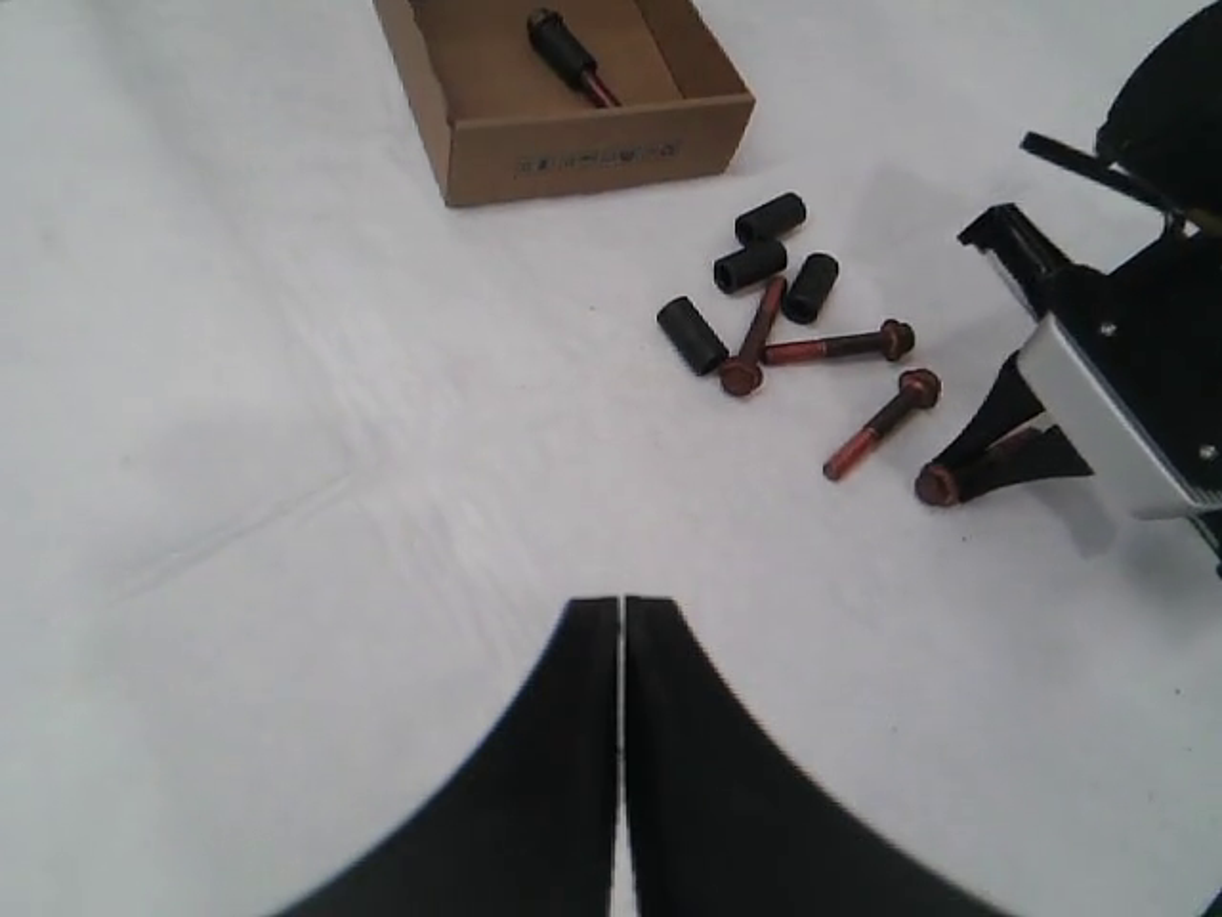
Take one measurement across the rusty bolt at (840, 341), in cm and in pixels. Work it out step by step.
Actual size ≈ 6.6 cm
Edge pixels: (773, 344), (912, 339)
Size in pixels = sqrt((912 - 773)^2 + (344 - 339)^2) = 139 px
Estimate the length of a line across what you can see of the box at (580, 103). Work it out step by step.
Actual size ≈ 15.9 cm
Edge pixels: (411, 103), (753, 103)
Size in pixels = 753 - 411 = 342 px
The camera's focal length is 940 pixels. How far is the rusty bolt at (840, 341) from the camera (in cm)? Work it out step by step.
Distance = focal length * actual size / size in pixels = 940 * 6.6 / 139 = 44.6 cm
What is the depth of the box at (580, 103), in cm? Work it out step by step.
Distance = focal length * actual size / size in pixels = 940 * 15.9 / 342 = 43.7 cm
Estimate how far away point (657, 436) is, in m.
0.402
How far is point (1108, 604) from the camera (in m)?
0.407
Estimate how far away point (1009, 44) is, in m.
0.581
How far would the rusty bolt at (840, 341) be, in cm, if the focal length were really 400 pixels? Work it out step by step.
Distance = focal length * actual size / size in pixels = 400 * 6.6 / 139 = 19.0 cm
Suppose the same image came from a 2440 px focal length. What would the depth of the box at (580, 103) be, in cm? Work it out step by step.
Distance = focal length * actual size / size in pixels = 2440 * 15.9 / 342 = 113.4 cm
